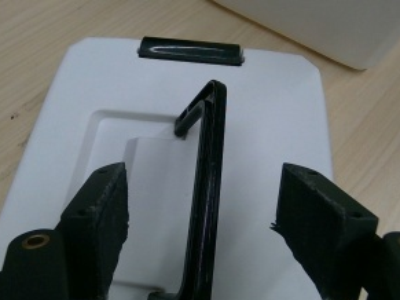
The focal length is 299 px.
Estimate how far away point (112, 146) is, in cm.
17.8
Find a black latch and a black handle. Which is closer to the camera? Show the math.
Black latch: at (191, 50), depth ≈ 19.8 cm
Black handle: at (202, 206), depth ≈ 11.1 cm
Comparison: 11.1 < 19.8
Closer: black handle
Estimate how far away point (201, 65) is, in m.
0.20
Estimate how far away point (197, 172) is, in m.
0.12
